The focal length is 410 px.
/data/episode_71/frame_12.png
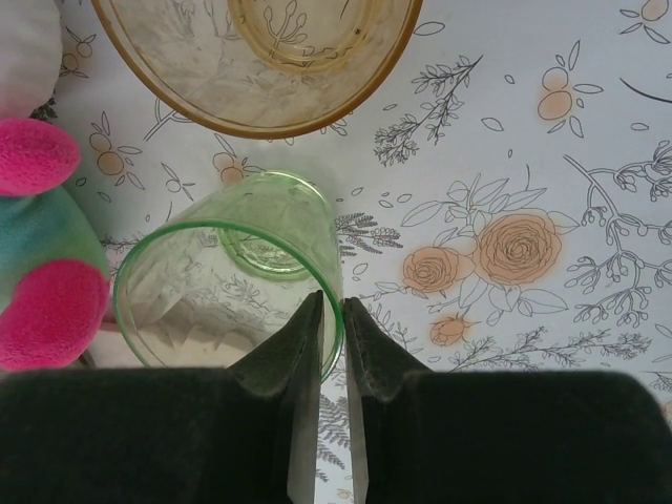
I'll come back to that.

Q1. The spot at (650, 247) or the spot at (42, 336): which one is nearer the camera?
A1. the spot at (42, 336)

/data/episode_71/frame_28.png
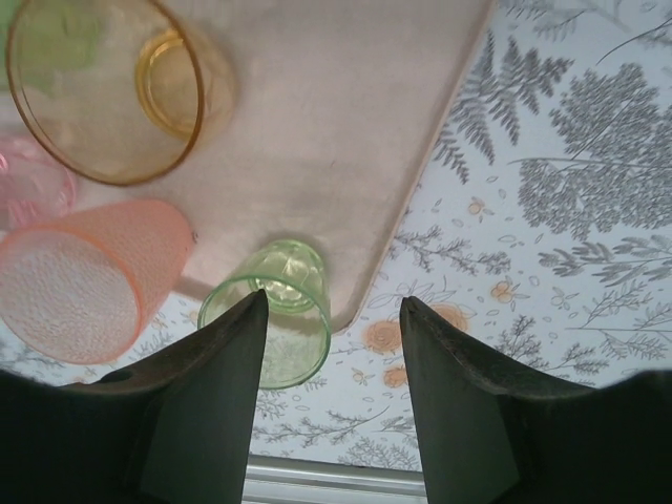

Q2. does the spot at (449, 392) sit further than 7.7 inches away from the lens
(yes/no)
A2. no

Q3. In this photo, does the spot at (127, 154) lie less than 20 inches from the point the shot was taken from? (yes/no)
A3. yes

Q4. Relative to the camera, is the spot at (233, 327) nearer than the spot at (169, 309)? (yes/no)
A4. yes

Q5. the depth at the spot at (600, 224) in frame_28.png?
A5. approximately 10.7 inches

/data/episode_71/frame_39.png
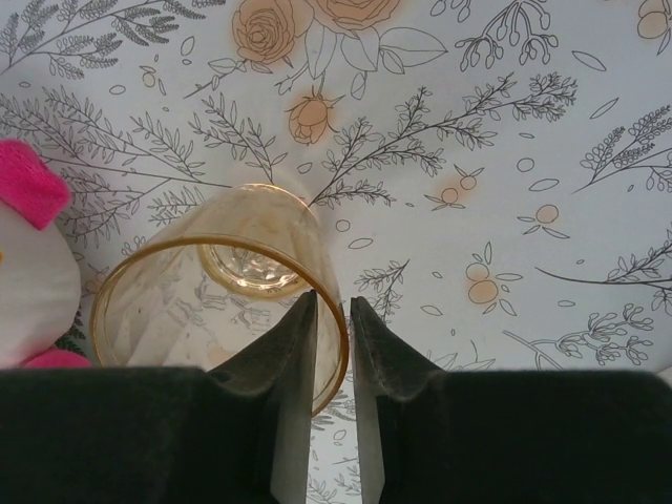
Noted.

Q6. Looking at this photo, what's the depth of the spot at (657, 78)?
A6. approximately 5.9 inches

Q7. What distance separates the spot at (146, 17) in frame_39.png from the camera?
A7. approximately 6.8 inches

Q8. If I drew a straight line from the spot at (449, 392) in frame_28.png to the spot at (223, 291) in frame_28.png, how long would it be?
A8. approximately 6.2 inches

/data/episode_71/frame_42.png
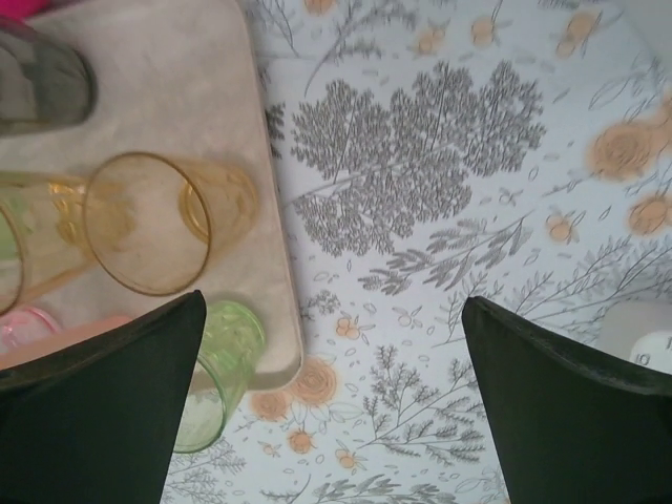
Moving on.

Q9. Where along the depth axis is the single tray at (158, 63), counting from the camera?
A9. approximately 10.3 inches

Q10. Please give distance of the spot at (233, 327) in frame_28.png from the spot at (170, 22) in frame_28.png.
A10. approximately 5.0 inches

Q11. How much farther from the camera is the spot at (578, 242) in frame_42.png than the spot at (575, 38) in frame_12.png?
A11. 3.3 inches

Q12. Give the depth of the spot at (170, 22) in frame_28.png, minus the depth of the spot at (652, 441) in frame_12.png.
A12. 5.1 inches

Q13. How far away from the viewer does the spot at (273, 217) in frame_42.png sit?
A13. approximately 10.8 inches

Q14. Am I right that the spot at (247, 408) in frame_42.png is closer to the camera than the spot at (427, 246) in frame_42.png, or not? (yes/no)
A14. no

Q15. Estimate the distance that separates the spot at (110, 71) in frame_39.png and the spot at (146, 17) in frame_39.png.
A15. approximately 1.2 inches

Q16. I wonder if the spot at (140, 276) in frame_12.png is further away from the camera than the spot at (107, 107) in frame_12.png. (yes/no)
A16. no

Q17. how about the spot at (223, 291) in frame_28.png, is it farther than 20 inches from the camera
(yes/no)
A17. no

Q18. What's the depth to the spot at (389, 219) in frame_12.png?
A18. approximately 7.6 inches

